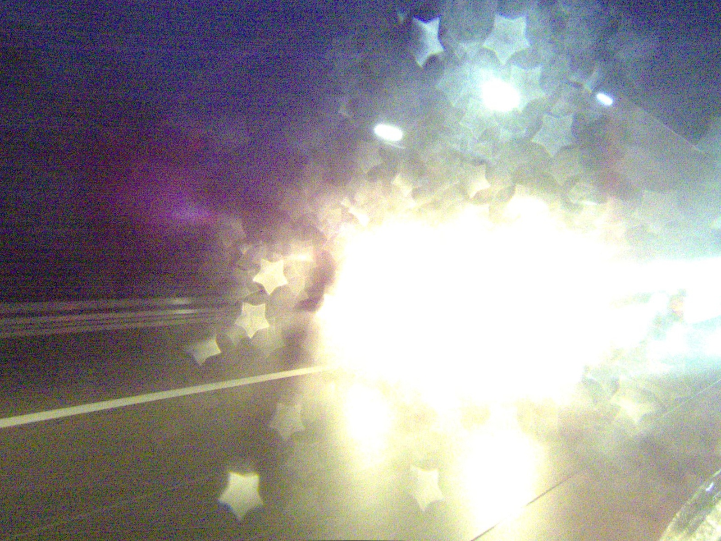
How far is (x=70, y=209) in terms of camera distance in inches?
397

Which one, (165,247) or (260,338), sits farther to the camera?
(165,247)

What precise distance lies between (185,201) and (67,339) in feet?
18.8

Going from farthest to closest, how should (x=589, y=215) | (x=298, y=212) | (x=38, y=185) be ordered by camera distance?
(x=298, y=212) > (x=38, y=185) > (x=589, y=215)

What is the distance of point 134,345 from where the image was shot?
26.7ft

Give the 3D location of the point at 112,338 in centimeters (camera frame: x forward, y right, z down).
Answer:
(789, -440, 117)

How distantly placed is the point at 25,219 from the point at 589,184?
13256 millimetres

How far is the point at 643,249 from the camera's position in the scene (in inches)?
286

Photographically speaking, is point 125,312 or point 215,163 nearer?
point 125,312

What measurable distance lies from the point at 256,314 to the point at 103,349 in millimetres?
2994

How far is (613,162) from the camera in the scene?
6918mm

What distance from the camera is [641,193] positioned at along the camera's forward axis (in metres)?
7.20

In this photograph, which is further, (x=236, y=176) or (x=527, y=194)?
(x=236, y=176)

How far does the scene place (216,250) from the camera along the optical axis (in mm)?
13543

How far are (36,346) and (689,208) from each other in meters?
12.2

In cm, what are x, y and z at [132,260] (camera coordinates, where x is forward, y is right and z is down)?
(1303, -669, -29)

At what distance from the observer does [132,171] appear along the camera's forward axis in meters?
11.5

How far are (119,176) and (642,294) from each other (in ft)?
41.6

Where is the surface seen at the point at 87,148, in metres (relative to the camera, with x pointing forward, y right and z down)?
(12.12, -7.50, -3.21)

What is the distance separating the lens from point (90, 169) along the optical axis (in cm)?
1164

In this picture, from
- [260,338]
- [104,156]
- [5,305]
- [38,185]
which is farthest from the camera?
[104,156]

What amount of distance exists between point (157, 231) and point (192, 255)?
1460 mm

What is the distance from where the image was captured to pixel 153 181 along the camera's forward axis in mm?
11263
